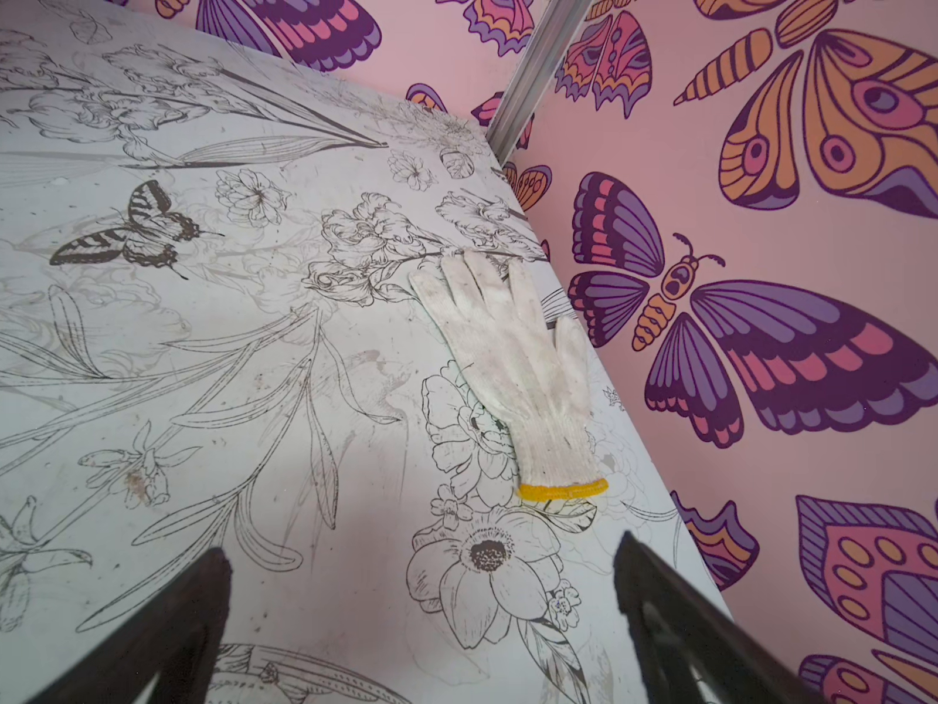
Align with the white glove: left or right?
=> right
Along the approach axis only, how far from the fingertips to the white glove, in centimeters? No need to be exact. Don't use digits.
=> twenty centimetres
